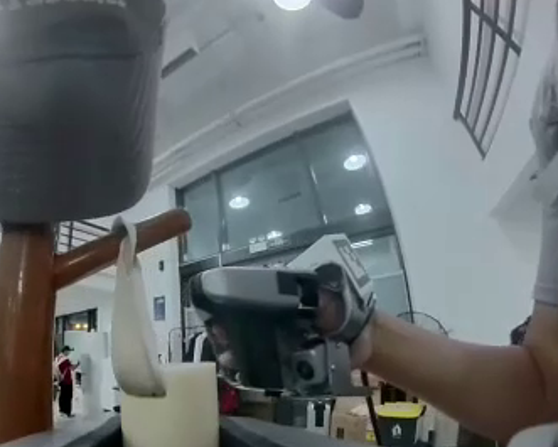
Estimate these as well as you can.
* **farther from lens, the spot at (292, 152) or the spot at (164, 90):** The spot at (292, 152).
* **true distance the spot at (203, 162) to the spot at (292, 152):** 152 cm.
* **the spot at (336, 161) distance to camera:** 419 cm.
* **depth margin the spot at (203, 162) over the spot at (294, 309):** 434 cm.
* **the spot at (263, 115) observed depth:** 435 cm.
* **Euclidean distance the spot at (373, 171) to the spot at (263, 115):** 187 cm.
